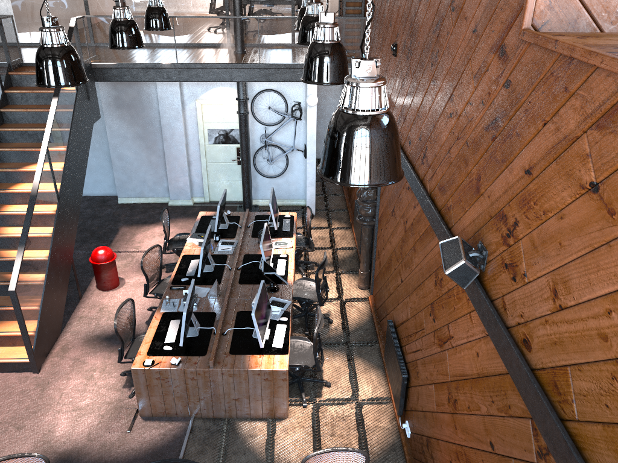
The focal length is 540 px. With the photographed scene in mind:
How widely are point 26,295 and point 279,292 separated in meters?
3.17

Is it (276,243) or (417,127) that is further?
(276,243)

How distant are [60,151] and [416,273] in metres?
5.39

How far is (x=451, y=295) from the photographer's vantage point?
14.0 feet

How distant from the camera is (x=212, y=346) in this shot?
628 cm

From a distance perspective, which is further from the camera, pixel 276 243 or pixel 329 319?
pixel 276 243

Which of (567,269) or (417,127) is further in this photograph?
(417,127)

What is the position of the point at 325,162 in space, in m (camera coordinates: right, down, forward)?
(0.08, -0.34, 2.65)

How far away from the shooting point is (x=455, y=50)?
4.10 meters

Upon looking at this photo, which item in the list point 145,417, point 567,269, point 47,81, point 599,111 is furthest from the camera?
point 145,417

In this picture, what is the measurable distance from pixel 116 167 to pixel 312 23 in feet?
21.2

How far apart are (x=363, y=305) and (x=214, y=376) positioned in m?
3.04

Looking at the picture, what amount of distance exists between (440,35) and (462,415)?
3.07 meters

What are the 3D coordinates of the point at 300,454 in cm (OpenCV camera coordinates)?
(-10, 243, 581)

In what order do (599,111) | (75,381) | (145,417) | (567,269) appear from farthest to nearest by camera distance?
(75,381) > (145,417) > (567,269) > (599,111)

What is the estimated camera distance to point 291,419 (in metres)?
6.26

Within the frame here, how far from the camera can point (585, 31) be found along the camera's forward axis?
9.46ft

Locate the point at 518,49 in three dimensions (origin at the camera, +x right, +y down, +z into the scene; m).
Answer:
(1.17, -1.01, 2.98)

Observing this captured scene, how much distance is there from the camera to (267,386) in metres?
6.05

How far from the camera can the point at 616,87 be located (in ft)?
6.85

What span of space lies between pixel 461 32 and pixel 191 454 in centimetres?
494

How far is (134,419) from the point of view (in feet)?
20.3

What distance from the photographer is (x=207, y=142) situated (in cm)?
1114
